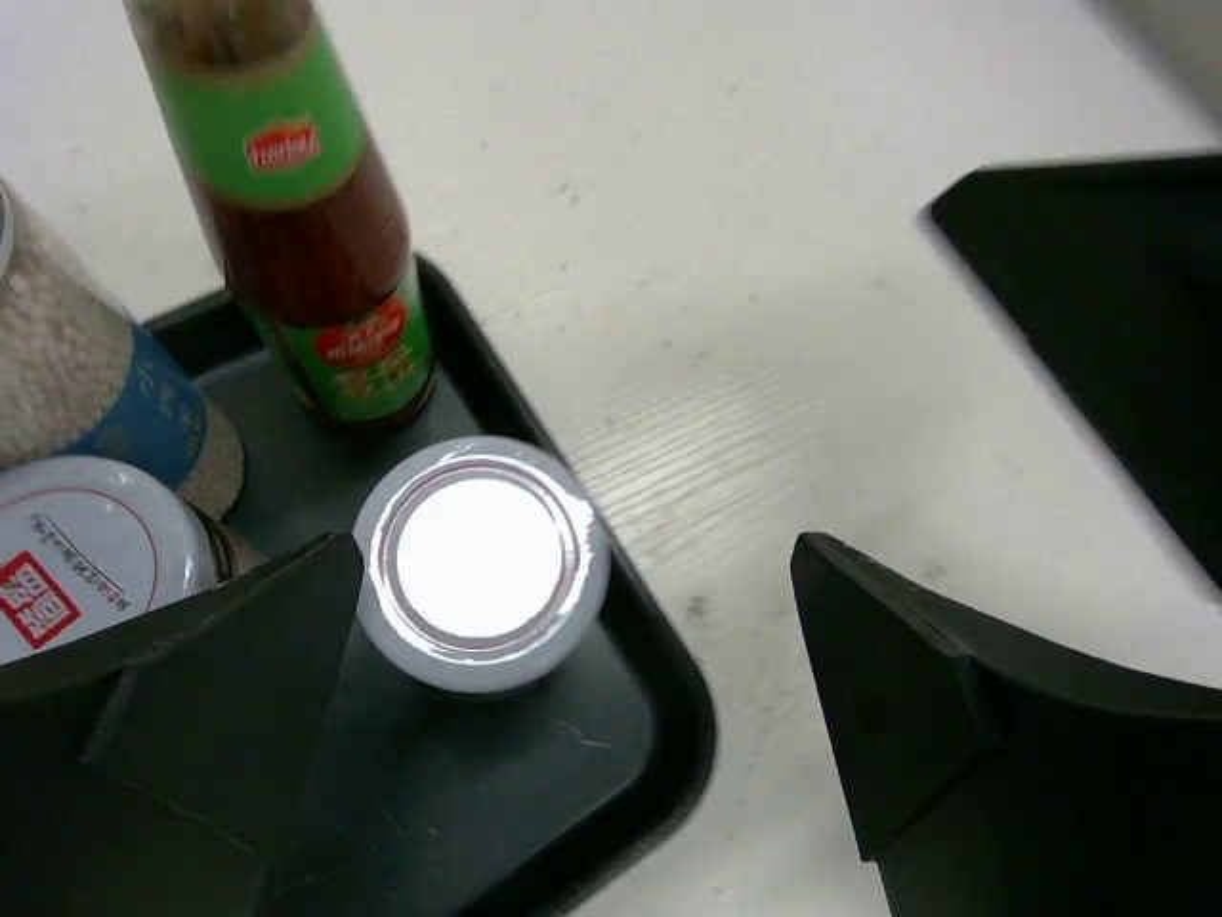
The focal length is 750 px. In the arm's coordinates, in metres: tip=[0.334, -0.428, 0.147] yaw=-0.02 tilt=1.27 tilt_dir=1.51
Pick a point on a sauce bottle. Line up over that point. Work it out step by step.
Sauce bottle: pixel (316, 230)
Going straight down, the gripper lands at: (559, 584)
Gap right in the image ≈ -0.061 m
Gap up in the image ≈ 0.075 m
Image right, in the arm's axes = (cos(yaw), sin(yaw)) = (cos(-0.02), sin(-0.02)) = (1.000, -0.020)
Image up, in the arm's axes = (-sin(yaw), cos(yaw)) = (0.020, 1.000)
Move = gap right × image right + gap up × image up = -0.061 × (1.000, -0.020) + 0.075 × (0.020, 1.000) = (-0.059, 0.076) m
Target = tip + move = (0.334, -0.428) + (-0.059, 0.076) = (0.275, -0.352) m
Distance to move = √((-0.059)² + 0.076²) = 0.096 m
Already lined up (within 0.02 m)? 0.096 ≥ 0.02, so no
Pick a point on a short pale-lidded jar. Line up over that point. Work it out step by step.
Short pale-lidded jar: pixel (482, 564)
Going straight down, the gripper lands at: (559, 584)
Gap right in the image ≈ -0.018 m
Gap up in the image ≈ 0.005 m
Image right, in the arm's axes = (cos(yaw), sin(yaw)) = (cos(-0.02), sin(-0.02)) = (1.000, -0.020)
Image up, in the arm's axes = (-sin(yaw), cos(yaw)) = (0.020, 1.000)
Move = gap right × image right + gap up × image up = -0.018 × (1.000, -0.020) + 0.005 × (0.020, 1.000) = (-0.018, 0.005) m
Target = tip + move = (0.334, -0.428) + (-0.018, 0.005) = (0.316, -0.423) m
Distance to move = √((-0.018)² + 0.005²) = 0.019 m
Already lined up (within 0.02 m)? 0.019 < 0.02, so yes
